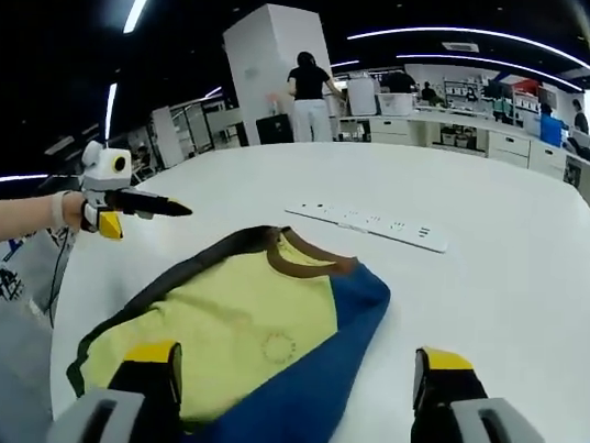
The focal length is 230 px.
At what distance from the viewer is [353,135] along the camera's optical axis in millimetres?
2904

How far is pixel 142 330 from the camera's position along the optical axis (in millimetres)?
201

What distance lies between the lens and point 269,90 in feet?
8.479

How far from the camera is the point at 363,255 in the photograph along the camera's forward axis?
29.3 centimetres

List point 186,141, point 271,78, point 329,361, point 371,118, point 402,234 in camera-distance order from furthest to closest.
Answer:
point 186,141
point 271,78
point 371,118
point 402,234
point 329,361

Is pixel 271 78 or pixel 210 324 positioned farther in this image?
pixel 271 78

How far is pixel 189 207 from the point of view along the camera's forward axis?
0.611m

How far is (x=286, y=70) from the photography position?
2345 millimetres

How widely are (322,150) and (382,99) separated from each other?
1541 mm

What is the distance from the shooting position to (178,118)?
16.829ft

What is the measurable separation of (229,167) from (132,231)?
1.678 ft

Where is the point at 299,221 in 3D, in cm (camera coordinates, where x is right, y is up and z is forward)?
(0.8, 0.0, 40.5)

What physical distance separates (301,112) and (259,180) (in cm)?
193.9

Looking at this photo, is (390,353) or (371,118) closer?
(390,353)

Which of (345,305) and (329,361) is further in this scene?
(345,305)

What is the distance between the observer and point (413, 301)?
0.686 feet

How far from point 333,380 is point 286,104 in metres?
2.854

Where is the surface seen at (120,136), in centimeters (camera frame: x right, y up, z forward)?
(-433.3, 222.9, 430.2)

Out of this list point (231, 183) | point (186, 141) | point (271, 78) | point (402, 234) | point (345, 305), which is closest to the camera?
point (345, 305)

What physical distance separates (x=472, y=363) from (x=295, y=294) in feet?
0.660

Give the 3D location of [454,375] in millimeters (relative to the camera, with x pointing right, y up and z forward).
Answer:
(64, -59, 60)

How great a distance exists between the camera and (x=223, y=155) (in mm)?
1352

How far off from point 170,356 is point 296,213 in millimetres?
368
